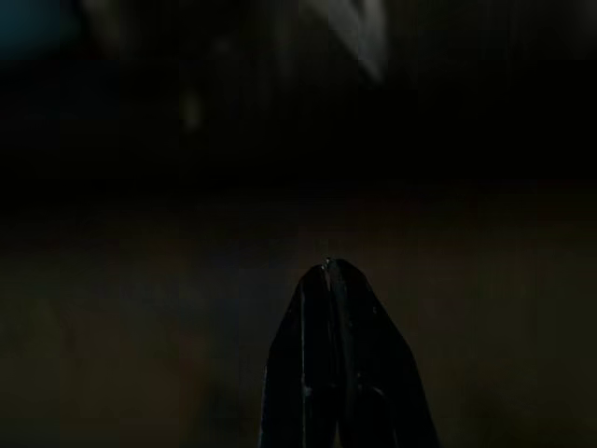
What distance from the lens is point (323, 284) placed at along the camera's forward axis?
94 millimetres

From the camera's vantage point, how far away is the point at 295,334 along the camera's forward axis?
0.078 metres

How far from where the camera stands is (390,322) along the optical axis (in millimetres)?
80
